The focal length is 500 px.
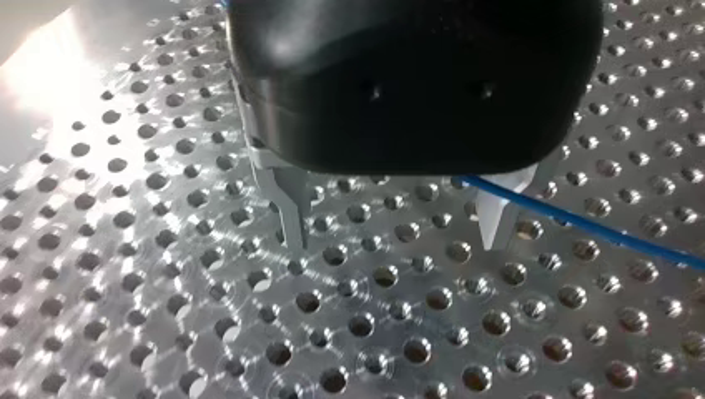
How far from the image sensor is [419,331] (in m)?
0.168

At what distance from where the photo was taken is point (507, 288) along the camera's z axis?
0.175 m

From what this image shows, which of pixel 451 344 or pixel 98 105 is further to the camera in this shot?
pixel 98 105

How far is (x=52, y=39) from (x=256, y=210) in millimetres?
154

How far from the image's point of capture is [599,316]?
16.9 centimetres

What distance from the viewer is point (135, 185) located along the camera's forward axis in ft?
0.670

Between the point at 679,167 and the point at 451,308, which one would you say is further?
the point at 679,167

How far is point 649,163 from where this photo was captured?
7.91 inches

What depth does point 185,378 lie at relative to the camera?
163 mm

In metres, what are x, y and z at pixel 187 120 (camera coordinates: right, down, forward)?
(-0.075, -0.041, 0.222)

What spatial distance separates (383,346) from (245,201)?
0.256 ft

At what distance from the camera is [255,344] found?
0.168 metres

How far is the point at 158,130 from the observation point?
0.718 ft

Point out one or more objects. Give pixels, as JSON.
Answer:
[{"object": "cable", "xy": [599, 233]}]

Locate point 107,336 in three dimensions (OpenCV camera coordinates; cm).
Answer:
(-8.5, 4.1, 17.1)

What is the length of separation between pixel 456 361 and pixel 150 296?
10.7cm

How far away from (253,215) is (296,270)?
3.0cm

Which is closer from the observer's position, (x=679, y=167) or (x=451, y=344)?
(x=451, y=344)
